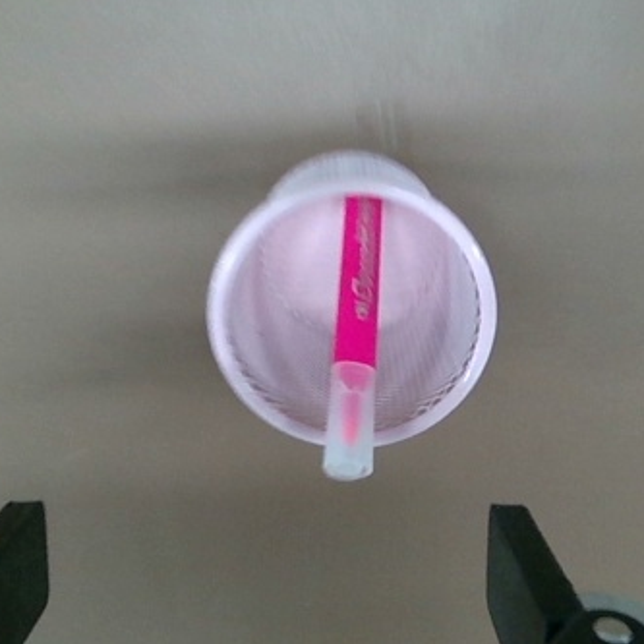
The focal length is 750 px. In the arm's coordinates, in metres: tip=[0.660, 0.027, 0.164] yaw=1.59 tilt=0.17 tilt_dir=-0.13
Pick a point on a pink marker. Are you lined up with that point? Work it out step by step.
Pink marker: pixel (352, 380)
Where the gripper would land: (302, 288)
Offset right in the picture ≈ 0.020 m
Offset up in the picture ≈ -0.005 m
Picture right, in the arm's axes = (cos(yaw), sin(yaw)) = (cos(1.59), sin(1.59)) = (-0.019, 1.000)
Picture up, in the arm's axes = (-sin(yaw), cos(yaw)) = (-1.000, -0.019)
Move = offset right · picture right + offset up · picture up = 0.020 · (-0.019, 1.000) + (-0.005) · (-1.000, -0.019) = (0.005, 0.020) m
Target = tip + move = (0.660, 0.027) + (0.005, 0.020) = (0.665, 0.047) m
Length of the move = √(0.005² + 0.020²) = 0.021 m
Lined up (within 0.02 m)? 0.021 ≥ 0.02, so no
